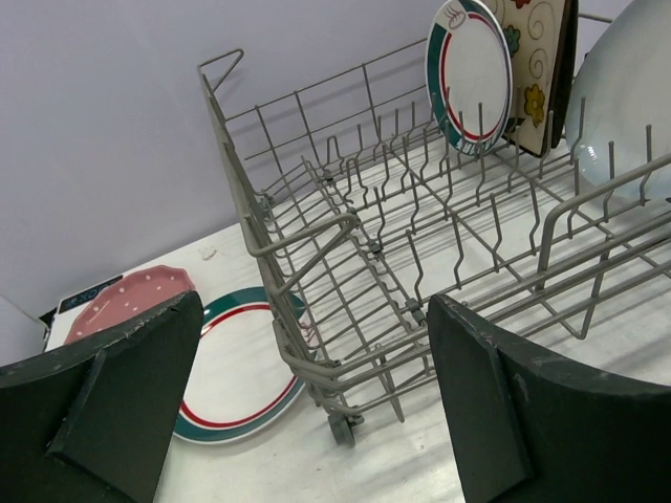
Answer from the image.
Question: Is the distance from the camera to the spot at pixel column 315, row 391 smaller than the distance from the camera to the spot at pixel column 115, row 294? Yes or no?
Answer: yes

Question: Is the distance from the camera to the spot at pixel column 512, row 181 smaller than the distance from the camera to the spot at pixel column 527, row 413? Yes or no?
Answer: no

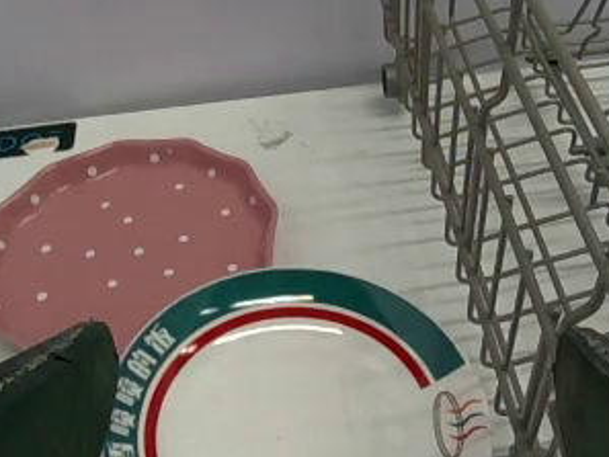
Question: Is the distance from the camera to the spot at pixel column 304, row 121 smaller than the distance from the camera to the spot at pixel column 140, row 404? Yes or no?
Answer: no

